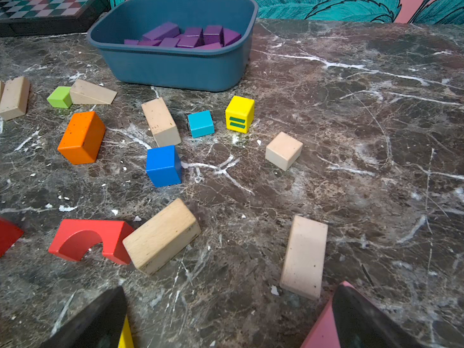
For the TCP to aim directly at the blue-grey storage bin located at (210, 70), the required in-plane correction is 23 mm to the left and 81 mm up.
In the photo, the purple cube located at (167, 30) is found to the left of the gripper.
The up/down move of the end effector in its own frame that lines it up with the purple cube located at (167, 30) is 138 mm up.
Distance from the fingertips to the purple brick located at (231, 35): 371 mm.
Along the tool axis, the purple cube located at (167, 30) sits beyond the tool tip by 387 mm.
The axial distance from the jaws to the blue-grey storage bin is 259 mm.
